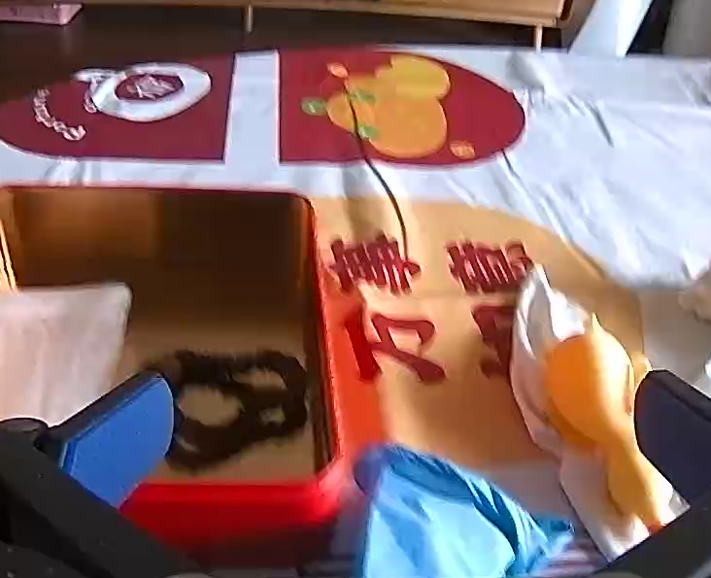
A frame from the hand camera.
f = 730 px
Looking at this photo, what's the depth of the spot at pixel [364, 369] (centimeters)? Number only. 36.9
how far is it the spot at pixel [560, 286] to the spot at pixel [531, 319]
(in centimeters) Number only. 5.6
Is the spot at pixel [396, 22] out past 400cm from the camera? No.
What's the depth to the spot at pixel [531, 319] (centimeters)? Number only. 39.7
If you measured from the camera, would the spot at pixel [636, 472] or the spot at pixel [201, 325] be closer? spot at pixel [636, 472]
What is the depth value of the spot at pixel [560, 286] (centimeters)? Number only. 44.1
